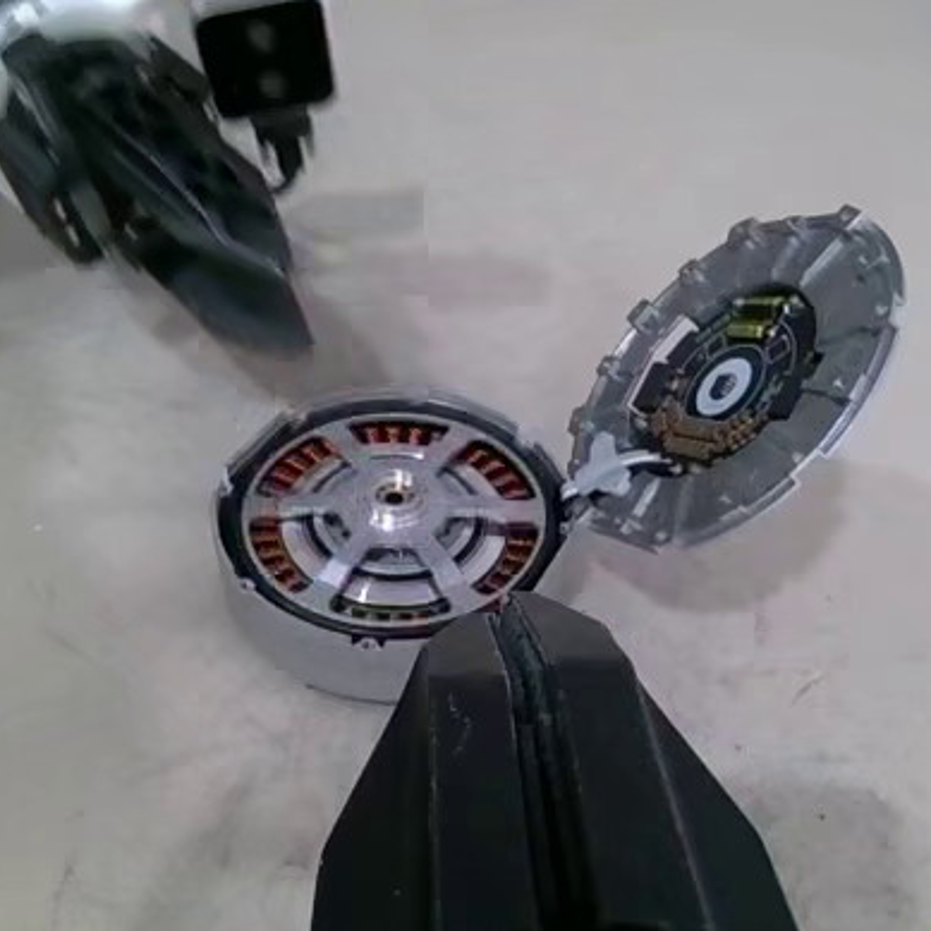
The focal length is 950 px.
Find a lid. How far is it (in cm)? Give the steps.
Position in the image: (740, 376)
Edges: (590, 497), (893, 252)
Span in pixels = sqrt((893 - 590)^2 + (497 - 252)^2) = 390 px
Physical span ≈ 8.9 cm
Depth = focal length * physical span / span in pixels = 950 * 8.9 / 390 = 21.7 cm
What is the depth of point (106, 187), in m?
0.26
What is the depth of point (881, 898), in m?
0.22
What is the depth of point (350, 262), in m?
0.39
